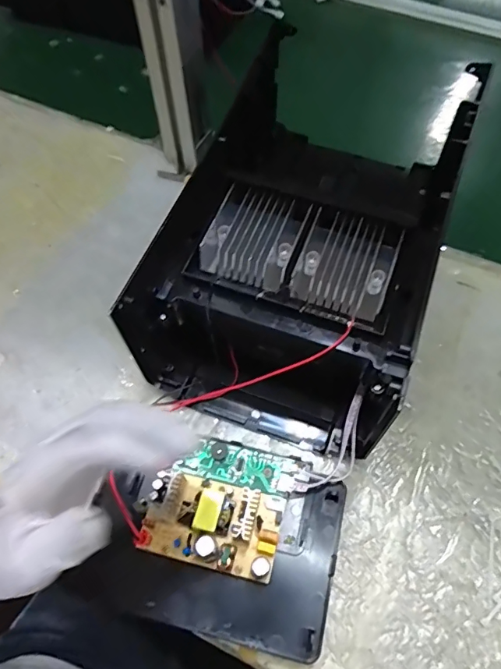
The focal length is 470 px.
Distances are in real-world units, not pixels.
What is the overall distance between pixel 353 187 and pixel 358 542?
15.25 inches

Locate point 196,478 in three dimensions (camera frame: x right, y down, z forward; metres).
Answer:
(-0.042, 0.113, 0.365)

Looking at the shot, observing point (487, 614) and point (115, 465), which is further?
point (487, 614)

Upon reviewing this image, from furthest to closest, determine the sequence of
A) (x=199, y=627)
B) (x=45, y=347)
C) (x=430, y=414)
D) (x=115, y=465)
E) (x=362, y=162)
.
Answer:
(x=362, y=162)
(x=45, y=347)
(x=430, y=414)
(x=199, y=627)
(x=115, y=465)

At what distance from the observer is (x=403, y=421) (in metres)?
0.405

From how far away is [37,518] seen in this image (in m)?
0.223

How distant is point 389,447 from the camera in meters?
0.395

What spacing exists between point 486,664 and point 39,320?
18.69 inches

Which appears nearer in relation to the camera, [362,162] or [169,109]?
[169,109]

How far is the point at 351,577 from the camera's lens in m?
0.346

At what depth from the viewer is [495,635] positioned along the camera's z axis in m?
0.323

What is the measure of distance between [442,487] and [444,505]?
0.014 m

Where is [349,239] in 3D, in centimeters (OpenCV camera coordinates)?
(7.4, -7.0, 35.8)

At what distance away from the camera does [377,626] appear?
0.327 m

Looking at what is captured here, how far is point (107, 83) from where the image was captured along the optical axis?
754 mm

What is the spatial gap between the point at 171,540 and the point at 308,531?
102mm

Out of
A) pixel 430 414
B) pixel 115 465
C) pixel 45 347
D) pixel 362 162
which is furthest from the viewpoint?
pixel 362 162

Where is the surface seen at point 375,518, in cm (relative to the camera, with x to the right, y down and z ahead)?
(10.0, 14.7, 36.8)

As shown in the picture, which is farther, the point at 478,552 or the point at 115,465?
the point at 478,552

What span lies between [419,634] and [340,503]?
0.103m

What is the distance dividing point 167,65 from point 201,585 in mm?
448

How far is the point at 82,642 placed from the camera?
1.586ft

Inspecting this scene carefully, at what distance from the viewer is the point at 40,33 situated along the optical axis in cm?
73.4
